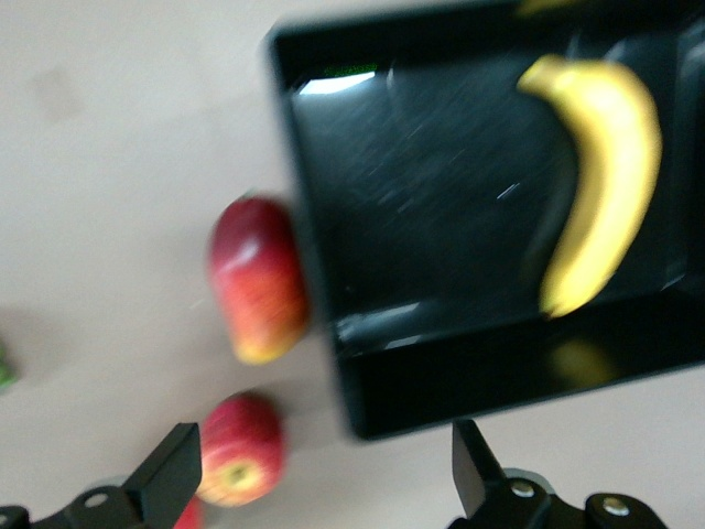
My fingers vs the apple at (243, 452): how far apart, left to right? Roughly is fine. Tell me briefly.
Roughly 7 centimeters to the left.

L/R offset to the banana at (600, 99) from the tips? Roughly is fine. Tell me briefly.
Best guess: 18 centimeters to the right.

